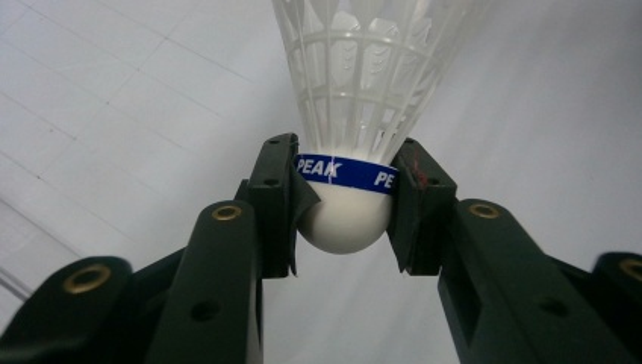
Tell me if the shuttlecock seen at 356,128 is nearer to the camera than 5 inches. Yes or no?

Yes

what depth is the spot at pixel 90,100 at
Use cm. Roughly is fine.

21

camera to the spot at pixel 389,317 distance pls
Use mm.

166

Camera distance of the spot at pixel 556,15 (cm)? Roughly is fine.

23

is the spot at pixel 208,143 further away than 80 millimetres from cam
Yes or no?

Yes

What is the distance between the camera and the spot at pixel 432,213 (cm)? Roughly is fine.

8

